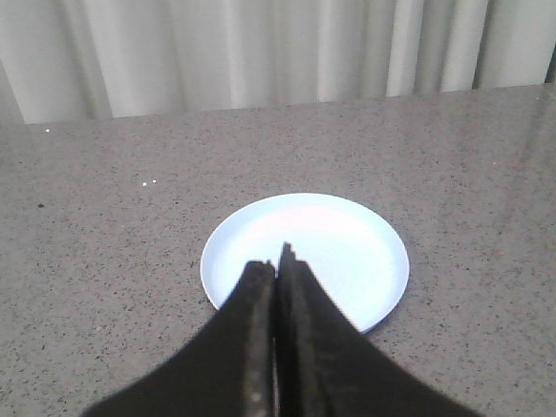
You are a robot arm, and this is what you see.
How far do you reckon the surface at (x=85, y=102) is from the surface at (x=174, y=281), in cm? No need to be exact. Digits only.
39

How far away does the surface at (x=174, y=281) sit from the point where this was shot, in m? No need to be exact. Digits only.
0.44

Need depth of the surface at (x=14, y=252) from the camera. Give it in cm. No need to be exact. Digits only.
49

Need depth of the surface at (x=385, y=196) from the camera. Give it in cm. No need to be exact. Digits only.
52

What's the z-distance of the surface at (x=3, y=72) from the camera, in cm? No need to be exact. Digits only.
66

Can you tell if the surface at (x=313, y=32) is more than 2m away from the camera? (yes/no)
no

